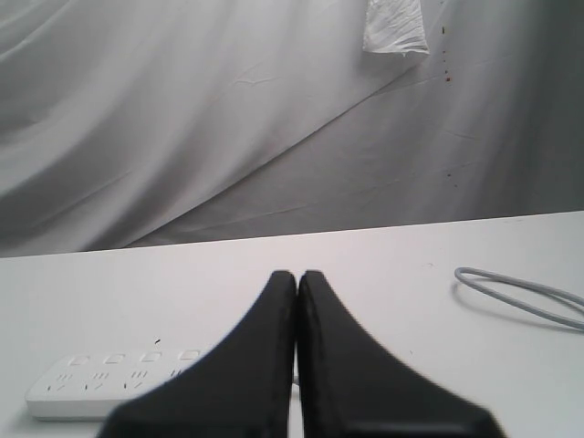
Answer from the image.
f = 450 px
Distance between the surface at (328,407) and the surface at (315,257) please Approx. 598 mm.
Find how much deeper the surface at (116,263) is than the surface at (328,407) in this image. Approx. 714 mm.
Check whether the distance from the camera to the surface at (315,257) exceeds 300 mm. Yep.
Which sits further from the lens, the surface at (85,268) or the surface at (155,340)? The surface at (85,268).
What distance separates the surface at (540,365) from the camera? Approx. 386 mm.
